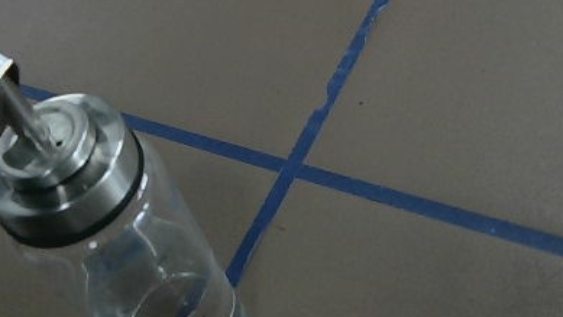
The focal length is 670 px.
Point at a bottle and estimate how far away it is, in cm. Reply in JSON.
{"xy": [89, 200], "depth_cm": 20.6}
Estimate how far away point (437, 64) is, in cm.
41.1
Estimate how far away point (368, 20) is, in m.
0.450
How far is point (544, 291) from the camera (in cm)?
30.8
